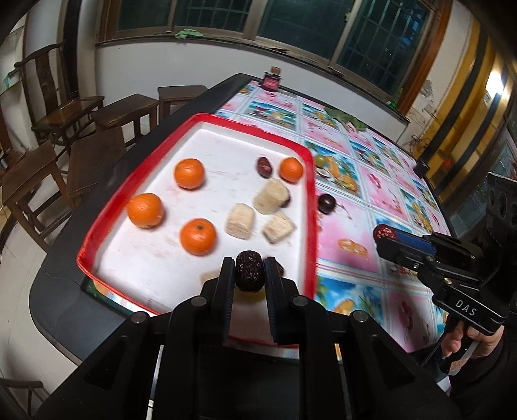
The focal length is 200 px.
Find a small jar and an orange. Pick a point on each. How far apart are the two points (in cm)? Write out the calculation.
Small jar: at (270, 83), depth ≈ 57.1 cm
Orange: at (198, 235), depth ≈ 16.8 cm
Gap across the image ≈ 46.8 cm
Depth gap = 57.1 − 16.8 = 40.3 cm
Distance = √(gap across the image² + depth gap²) = √(46.8² + 40.3²) = 61.8 cm
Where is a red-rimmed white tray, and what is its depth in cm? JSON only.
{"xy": [146, 266], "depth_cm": 16.2}
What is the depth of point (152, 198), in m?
0.17
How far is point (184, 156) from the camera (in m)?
0.27
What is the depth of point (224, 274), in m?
0.10
